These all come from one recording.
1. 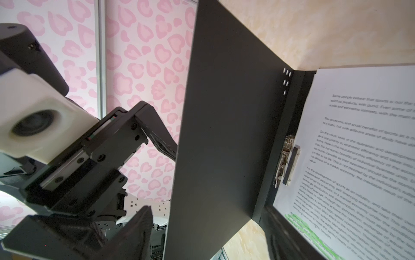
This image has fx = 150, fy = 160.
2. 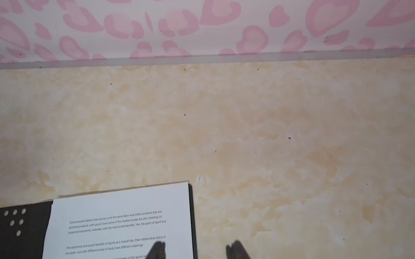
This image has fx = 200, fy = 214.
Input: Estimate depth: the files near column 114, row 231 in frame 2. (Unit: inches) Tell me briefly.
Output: Around 10.4 inches.
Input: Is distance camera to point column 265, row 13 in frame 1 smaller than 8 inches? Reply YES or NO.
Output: NO
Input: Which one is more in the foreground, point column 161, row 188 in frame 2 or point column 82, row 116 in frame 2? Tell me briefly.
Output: That's point column 161, row 188 in frame 2.
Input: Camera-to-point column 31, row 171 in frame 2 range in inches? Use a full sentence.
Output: The camera is 12.3 inches from point column 31, row 171 in frame 2.
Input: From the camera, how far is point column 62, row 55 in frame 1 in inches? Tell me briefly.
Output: Maybe 20.4 inches.
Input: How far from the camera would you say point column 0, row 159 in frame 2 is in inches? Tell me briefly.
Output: I'd say 12.9 inches.
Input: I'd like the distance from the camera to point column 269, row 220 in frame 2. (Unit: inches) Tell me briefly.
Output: Estimated at 10.3 inches.
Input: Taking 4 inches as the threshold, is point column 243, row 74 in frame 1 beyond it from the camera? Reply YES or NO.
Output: YES
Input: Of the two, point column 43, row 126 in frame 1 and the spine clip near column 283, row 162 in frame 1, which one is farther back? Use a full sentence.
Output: The spine clip near column 283, row 162 in frame 1 is further away.
